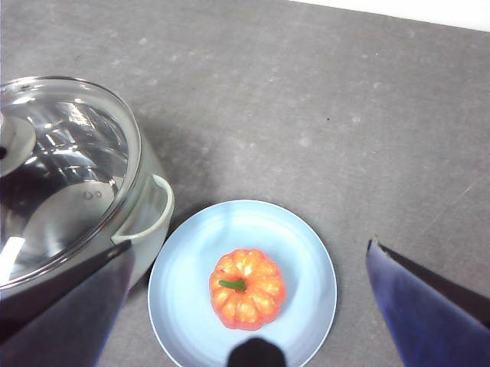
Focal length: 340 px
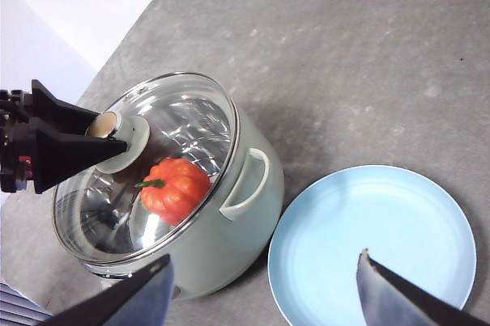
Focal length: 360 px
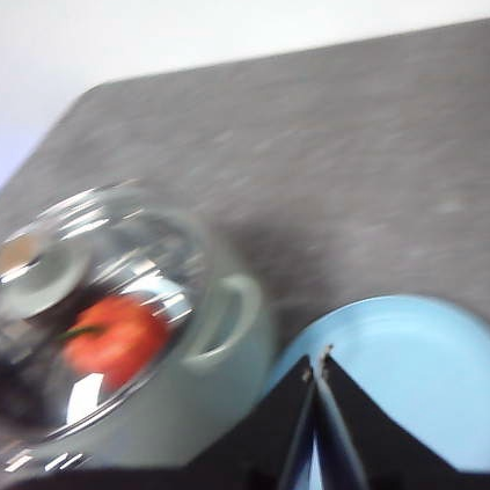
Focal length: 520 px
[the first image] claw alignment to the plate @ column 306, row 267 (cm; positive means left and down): [-6.4, 16.1]
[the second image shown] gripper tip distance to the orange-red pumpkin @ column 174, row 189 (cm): 29.5
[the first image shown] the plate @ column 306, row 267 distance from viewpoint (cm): 39.5
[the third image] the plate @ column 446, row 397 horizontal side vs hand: right
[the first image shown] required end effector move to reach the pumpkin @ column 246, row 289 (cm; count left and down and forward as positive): [0.4, 14.4, 15.8]
